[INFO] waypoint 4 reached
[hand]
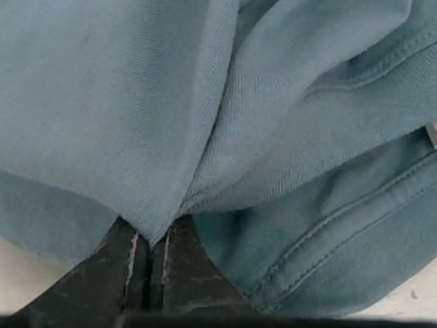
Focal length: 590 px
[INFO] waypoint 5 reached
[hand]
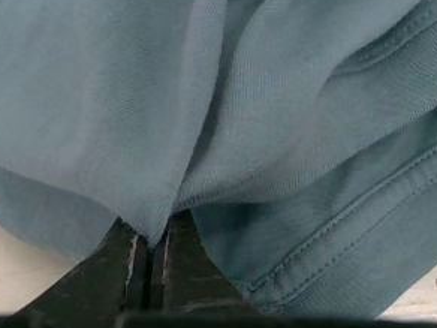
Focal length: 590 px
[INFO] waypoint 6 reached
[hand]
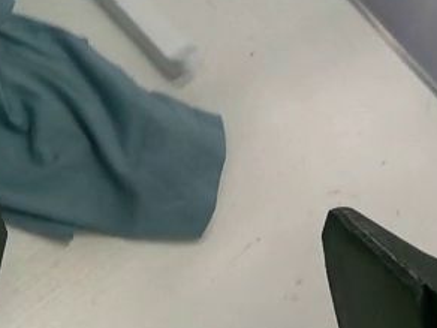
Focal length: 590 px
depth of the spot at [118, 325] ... 0.414 metres.
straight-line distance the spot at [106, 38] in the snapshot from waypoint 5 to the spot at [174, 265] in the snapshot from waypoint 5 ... 0.077 metres.
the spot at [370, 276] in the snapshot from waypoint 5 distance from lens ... 0.201 metres.
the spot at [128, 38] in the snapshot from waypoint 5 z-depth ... 0.155 metres.
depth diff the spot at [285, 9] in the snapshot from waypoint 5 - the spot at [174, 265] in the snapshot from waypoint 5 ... 0.061 metres.
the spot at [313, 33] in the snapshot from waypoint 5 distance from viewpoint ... 0.163 metres.
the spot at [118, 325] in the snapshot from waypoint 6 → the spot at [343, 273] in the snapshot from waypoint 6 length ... 0.310 metres.
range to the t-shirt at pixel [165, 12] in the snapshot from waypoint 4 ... 0.159 metres.
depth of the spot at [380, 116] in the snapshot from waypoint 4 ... 0.186 metres.
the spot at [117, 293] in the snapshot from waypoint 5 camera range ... 0.089 metres.
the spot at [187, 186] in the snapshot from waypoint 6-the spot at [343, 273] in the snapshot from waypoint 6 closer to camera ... The spot at [343, 273] in the snapshot from waypoint 6.
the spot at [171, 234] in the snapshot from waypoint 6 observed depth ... 0.461 metres.
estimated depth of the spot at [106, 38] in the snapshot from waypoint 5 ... 0.154 metres.
